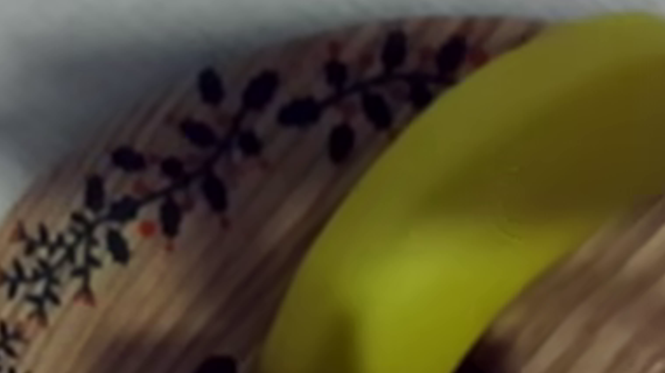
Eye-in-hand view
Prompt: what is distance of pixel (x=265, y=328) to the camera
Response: Around 14.6 centimeters.

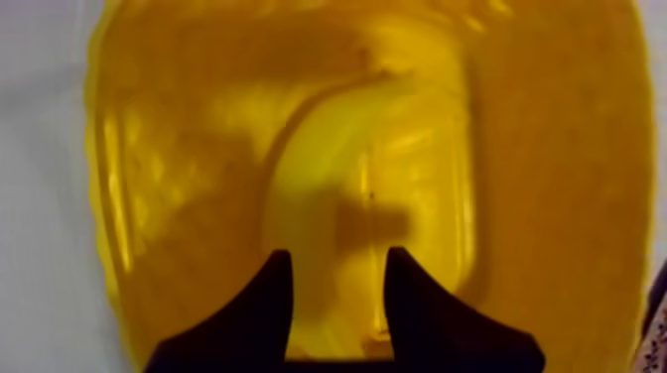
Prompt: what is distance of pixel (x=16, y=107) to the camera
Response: Around 21.8 centimeters.

